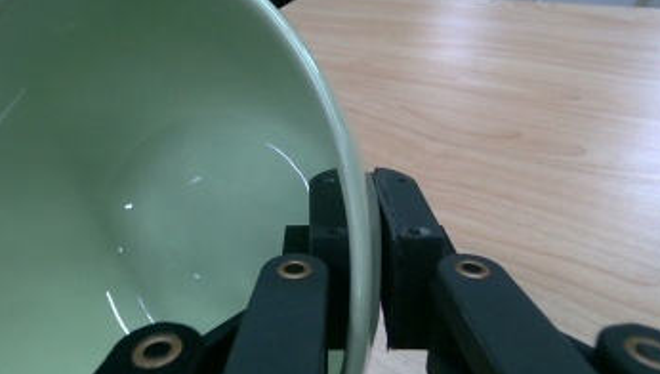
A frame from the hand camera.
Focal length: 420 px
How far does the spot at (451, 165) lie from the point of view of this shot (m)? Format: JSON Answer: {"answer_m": 0.291}
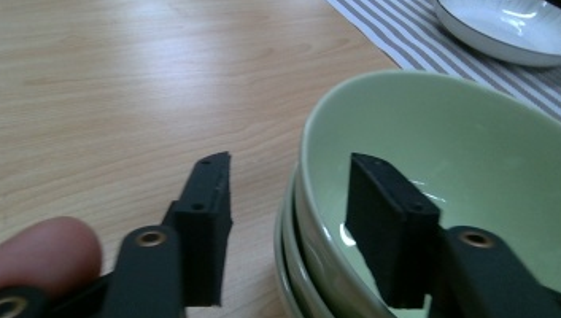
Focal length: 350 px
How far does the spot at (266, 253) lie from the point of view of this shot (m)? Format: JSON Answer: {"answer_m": 0.200}
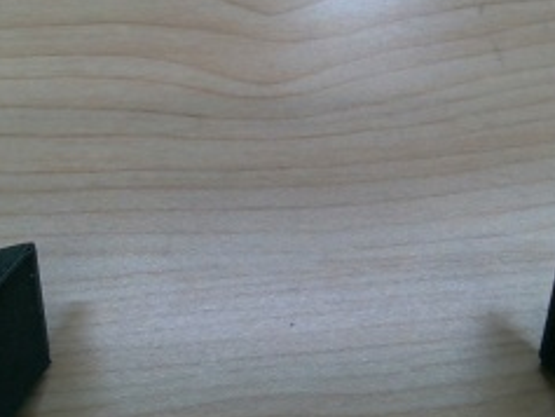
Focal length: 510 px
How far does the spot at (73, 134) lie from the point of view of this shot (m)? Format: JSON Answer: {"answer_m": 0.117}
